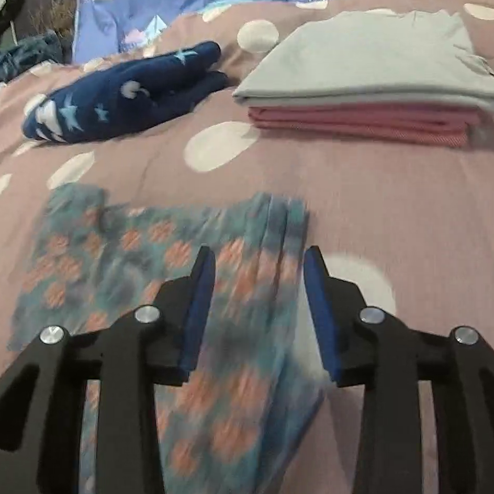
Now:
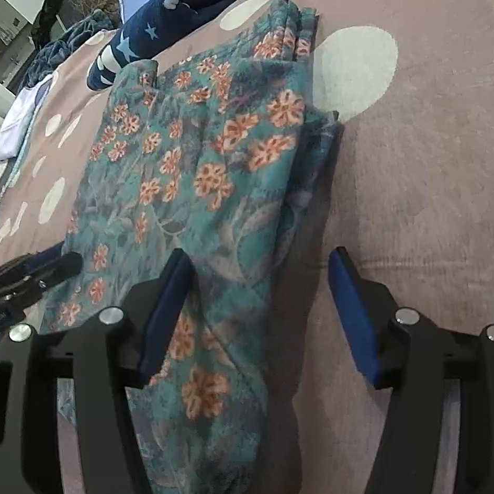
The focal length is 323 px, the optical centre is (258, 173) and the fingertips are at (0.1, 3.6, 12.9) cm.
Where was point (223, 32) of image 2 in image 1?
[186, 170]
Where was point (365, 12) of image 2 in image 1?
[367, 237]
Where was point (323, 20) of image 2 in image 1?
[316, 223]
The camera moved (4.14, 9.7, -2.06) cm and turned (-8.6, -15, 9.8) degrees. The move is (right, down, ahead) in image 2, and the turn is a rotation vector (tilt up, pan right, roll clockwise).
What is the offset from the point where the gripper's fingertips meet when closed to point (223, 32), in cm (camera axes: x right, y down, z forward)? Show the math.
In image 1: (186, 170)
Lens distortion: too large to triangulate
Depth ≈ 28.4 cm
Right of the camera ≈ -3.3 cm
Down from the camera ≈ -13.3 cm
From the fingertips = (right, down, depth) − fingertips = (-3.3, -13.3, 28.4) − (0.1, 3.6, 12.9) = (-3.4, -16.9, 15.5) cm
Is that point where the fingertips would close? no
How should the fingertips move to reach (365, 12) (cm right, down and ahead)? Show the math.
In image 1: (367, 237)
Lens distortion: too large to triangulate
Depth ≈ 17.7 cm
Right of the camera ≈ 6.8 cm
Down from the camera ≈ -10.1 cm
From the fingertips = (right, down, depth) − fingertips = (6.8, -10.1, 17.7) − (0.1, 3.6, 12.9) = (6.7, -13.7, 4.8) cm
Is that point where the fingertips would close? no
